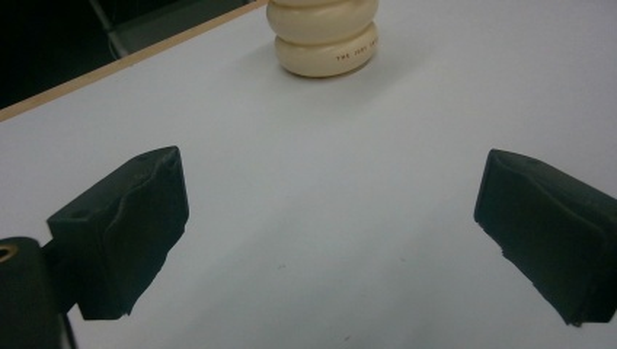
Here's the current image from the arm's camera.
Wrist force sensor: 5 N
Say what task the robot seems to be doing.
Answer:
Possibly reaching for an object on the table
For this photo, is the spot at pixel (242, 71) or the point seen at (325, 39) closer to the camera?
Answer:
the point seen at (325, 39)
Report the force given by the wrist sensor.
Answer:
The wrist sensor reads 5 N.
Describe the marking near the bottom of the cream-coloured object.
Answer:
It has small dark printed lettering near its base.
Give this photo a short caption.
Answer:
Open gripper facing a ribbed cream object
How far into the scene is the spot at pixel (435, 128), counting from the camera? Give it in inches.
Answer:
about 8.9 inches
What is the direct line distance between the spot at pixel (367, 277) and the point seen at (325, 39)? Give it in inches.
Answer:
about 7.9 inches
